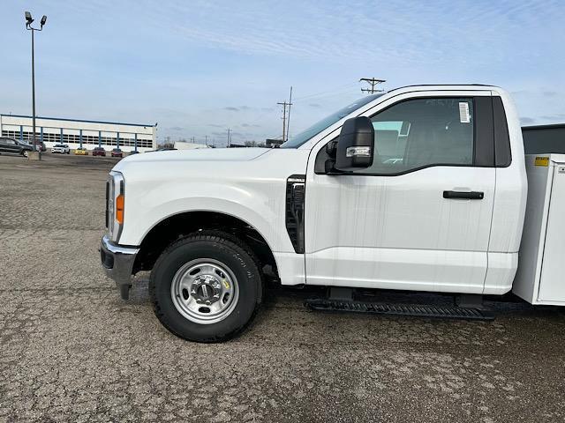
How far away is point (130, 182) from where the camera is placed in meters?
3.36

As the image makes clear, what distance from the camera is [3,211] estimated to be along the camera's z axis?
8.93 m

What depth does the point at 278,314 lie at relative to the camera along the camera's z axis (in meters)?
4.11

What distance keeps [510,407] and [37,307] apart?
3.95 meters

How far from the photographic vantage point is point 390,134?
331 cm

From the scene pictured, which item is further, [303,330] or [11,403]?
[303,330]

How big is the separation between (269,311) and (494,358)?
1.95m

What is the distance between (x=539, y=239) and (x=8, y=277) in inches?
209

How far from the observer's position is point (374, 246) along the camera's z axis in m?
3.27

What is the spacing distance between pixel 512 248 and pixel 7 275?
16.9ft

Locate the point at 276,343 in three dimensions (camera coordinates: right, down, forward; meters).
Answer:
(-0.05, 1.07, 3.50)

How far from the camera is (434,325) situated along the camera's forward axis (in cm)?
400

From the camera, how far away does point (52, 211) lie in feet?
30.2

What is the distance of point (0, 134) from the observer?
7844 centimetres

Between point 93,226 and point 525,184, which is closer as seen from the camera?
point 525,184

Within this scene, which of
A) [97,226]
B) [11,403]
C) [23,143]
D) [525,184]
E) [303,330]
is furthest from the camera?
[23,143]

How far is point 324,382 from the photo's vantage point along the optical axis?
2.94 meters

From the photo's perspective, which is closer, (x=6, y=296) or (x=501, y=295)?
(x=501, y=295)

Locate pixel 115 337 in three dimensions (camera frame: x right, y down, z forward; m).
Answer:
(-1.35, 1.02, 3.49)

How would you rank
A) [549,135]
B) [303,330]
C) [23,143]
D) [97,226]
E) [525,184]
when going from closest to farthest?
[525,184]
[303,330]
[549,135]
[97,226]
[23,143]

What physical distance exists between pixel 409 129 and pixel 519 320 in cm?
227

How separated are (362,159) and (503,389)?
72.2 inches

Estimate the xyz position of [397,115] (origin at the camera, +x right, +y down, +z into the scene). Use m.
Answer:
(0.89, -0.74, 3.34)
